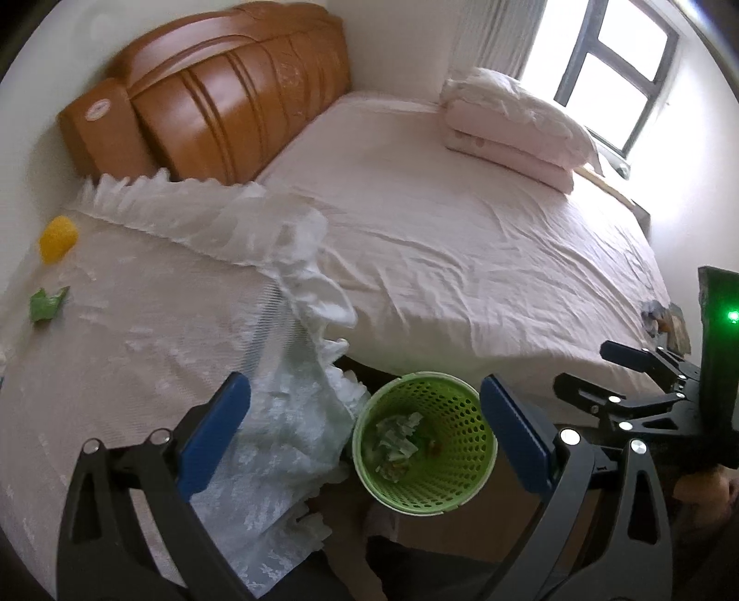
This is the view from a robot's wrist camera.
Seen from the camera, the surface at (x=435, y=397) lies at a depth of 57.1 cm.
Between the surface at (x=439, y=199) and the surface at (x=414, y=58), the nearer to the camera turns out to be the surface at (x=439, y=199).
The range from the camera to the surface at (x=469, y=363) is 57.4 cm.
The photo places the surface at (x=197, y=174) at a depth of 54.2 cm.
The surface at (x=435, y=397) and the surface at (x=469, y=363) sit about 10.2 cm from each other.
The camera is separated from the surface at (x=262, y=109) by 69.1 cm.
